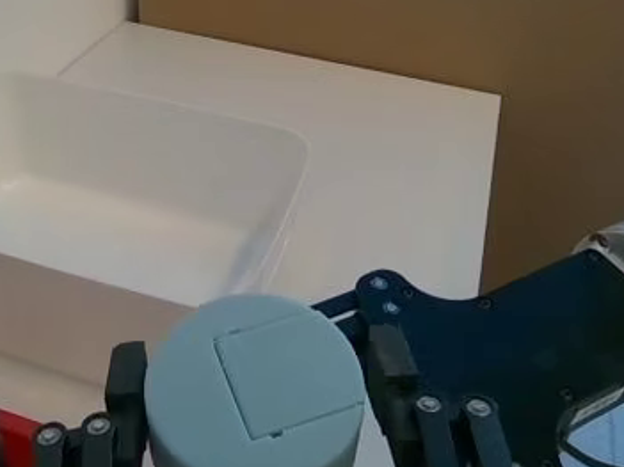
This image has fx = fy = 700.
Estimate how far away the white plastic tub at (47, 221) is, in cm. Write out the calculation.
True span ≈ 22.0 cm
Edges: (25, 360), (88, 90)
Span in pixels = √((88 - 25)² + (360 - 90)²) = 277 px
Distance = focal length × true span / span in pixels = 700 × 22.0 / 277 = 55.6 cm
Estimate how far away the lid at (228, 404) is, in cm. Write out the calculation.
True span ≈ 5.0 cm
Edges: (148, 412), (362, 391)
Span in pixels = √((362 - 148)² + (412 - 391)²) = 215 px
Distance = focal length × true span / span in pixels = 700 × 5.0 / 215 = 16.3 cm
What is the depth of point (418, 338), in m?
0.217
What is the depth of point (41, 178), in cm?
64.1
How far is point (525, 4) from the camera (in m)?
0.758
